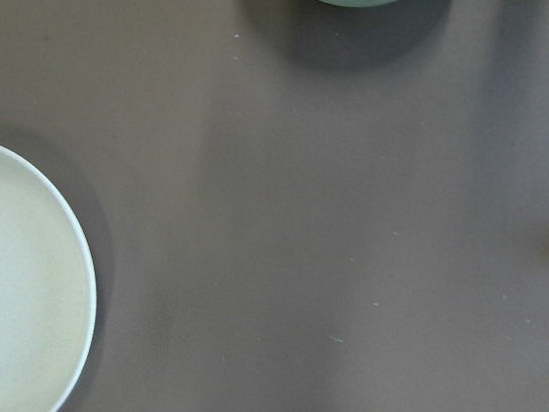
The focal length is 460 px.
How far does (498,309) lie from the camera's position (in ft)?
0.908

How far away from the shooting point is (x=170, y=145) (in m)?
0.297

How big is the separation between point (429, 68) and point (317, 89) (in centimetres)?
6.9

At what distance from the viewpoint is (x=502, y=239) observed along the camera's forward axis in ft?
0.908

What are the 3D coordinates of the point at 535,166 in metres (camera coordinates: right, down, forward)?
(0.156, -0.024, 0.275)

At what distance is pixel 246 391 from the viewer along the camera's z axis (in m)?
0.290

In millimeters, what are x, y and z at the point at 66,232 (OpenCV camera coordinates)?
(-132, 17, 286)

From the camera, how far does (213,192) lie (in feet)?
0.963

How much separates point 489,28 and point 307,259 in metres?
0.180

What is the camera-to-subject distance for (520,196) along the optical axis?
276 mm

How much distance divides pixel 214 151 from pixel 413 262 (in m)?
0.142

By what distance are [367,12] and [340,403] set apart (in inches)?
9.59

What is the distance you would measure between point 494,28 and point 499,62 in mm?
22

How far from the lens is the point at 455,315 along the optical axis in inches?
10.98

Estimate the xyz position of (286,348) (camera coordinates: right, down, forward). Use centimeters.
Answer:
(0.8, 8.9, 28.8)

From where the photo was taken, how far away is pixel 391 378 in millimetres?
282

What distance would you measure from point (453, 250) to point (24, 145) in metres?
0.290

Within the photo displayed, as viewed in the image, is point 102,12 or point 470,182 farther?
point 102,12

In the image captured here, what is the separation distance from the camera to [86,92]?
302 millimetres
